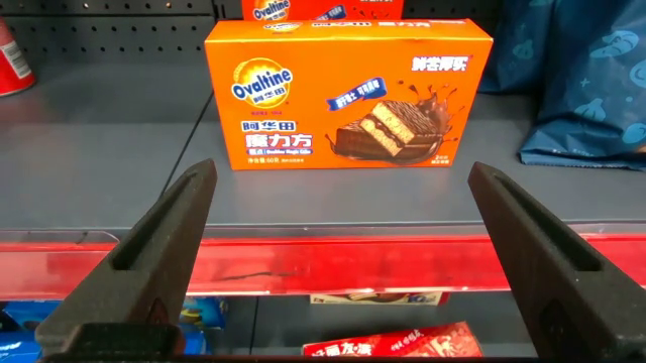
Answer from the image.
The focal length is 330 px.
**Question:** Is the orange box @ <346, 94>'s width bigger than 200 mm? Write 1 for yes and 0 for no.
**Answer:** 0

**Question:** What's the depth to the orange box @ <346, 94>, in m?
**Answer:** Close to 0.233 m.

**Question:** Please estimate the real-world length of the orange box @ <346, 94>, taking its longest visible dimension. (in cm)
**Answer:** It measures roughly 18.4 cm.

